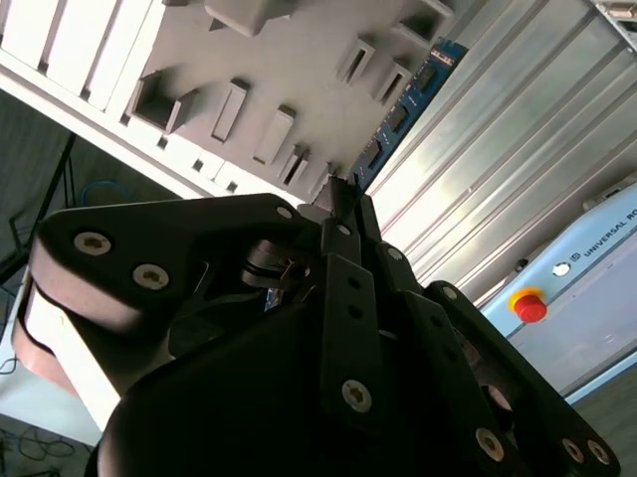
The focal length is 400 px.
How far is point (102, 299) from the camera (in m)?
0.069
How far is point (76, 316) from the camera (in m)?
0.073
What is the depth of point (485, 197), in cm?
40.3
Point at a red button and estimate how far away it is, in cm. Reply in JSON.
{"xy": [530, 308], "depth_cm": 39.7}
